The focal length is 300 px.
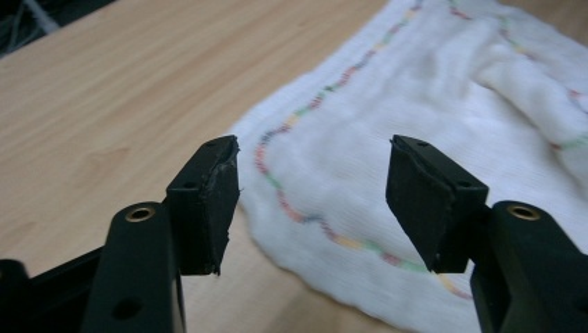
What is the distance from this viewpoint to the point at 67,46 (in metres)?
0.27

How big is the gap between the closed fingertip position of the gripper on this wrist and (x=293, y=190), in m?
0.07

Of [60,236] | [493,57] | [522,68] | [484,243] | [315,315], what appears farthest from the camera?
[493,57]

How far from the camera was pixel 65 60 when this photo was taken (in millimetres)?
261

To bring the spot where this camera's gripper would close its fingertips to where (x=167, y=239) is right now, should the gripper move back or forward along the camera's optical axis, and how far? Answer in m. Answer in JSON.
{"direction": "back", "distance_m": 0.043}

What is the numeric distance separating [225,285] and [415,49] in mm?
219

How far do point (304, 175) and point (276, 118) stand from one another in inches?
1.95

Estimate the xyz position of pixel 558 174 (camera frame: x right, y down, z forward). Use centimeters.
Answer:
(14.3, 0.4, 16.2)

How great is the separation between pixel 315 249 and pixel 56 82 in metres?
0.25

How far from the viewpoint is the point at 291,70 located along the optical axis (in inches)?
9.19

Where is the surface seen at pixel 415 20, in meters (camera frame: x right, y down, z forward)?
(0.104, -0.126, 0.258)

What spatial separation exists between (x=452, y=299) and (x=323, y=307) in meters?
0.06

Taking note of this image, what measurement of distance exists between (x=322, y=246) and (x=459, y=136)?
0.356ft

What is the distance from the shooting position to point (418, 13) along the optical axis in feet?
0.86

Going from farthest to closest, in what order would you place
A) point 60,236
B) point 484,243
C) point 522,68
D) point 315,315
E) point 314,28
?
1. point 314,28
2. point 522,68
3. point 60,236
4. point 315,315
5. point 484,243

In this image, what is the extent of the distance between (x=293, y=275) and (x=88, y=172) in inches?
5.86

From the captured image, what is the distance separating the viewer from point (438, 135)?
0.19 m

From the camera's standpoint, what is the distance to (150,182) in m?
0.19

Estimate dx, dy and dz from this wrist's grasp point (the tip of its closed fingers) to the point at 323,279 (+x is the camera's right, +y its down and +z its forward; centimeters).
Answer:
(1.0, 6.0, 4.1)

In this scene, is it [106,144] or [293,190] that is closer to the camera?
[293,190]

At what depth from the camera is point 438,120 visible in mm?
196

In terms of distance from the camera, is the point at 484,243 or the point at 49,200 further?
the point at 49,200

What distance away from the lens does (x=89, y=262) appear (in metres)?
0.07

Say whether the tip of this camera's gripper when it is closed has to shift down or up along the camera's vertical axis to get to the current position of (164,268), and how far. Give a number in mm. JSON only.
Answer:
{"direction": "down", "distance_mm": 24}

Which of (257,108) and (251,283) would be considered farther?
(257,108)

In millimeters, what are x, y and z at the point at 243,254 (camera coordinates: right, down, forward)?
(-27, 46, 158)

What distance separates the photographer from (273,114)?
0.21m
